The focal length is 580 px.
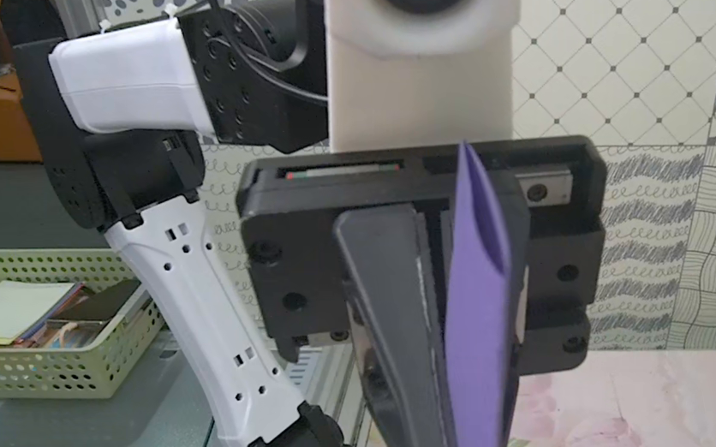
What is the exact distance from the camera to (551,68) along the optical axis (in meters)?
0.618

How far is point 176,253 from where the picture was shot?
0.480 metres

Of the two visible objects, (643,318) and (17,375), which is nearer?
(643,318)

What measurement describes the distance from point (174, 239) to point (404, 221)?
1.230 ft

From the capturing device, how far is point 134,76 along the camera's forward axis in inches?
15.13

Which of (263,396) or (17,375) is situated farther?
(17,375)

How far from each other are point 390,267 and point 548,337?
0.067m

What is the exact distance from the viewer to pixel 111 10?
28.05 inches

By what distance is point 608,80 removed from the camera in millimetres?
610

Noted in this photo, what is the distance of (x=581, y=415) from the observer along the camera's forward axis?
637mm

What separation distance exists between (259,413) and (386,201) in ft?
1.305

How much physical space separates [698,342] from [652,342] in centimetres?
6.7

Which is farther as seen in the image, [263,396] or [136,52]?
[263,396]

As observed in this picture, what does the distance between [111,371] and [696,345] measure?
783 mm

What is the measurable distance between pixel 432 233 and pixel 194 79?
0.231 meters

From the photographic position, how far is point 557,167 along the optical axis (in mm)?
160

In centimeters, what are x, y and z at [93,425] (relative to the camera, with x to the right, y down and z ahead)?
(-30.3, 22.7, 75.4)

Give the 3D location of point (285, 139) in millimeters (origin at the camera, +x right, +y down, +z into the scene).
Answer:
(-28, -33, 263)

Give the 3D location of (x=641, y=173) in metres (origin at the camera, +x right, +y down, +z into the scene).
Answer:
(0.345, -0.058, 0.647)

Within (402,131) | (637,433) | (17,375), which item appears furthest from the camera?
(17,375)

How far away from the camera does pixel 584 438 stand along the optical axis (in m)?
0.609

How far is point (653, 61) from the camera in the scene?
1.933 feet

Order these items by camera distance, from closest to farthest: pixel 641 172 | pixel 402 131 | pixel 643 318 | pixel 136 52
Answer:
pixel 402 131, pixel 136 52, pixel 641 172, pixel 643 318
